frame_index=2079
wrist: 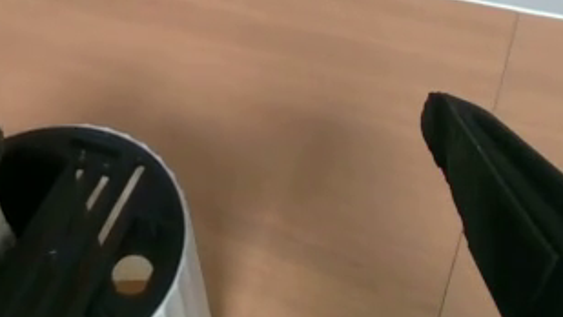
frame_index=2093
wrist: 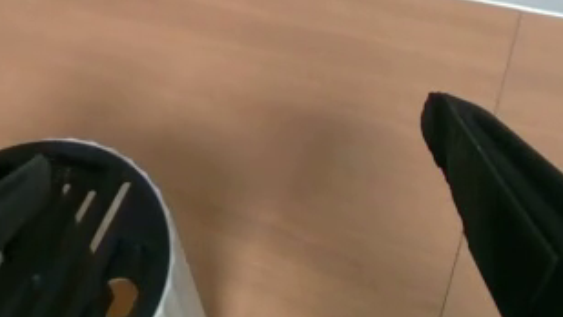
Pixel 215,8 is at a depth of seventy centimetres.
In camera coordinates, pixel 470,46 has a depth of sixty-two centimetres.
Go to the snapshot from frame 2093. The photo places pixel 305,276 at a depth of fifty centimetres.
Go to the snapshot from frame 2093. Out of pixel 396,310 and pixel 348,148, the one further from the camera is pixel 348,148.
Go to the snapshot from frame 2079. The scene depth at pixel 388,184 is fifty-five centimetres.
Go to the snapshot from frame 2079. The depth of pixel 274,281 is forty-nine centimetres.
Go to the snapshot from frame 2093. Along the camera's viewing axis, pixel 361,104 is sixty-one centimetres out.
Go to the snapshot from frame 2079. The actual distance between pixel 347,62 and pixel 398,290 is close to twenty-five centimetres.
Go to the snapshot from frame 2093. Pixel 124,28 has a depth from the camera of sixty-nine centimetres.
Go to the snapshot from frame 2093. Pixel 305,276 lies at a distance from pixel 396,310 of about seven centimetres.
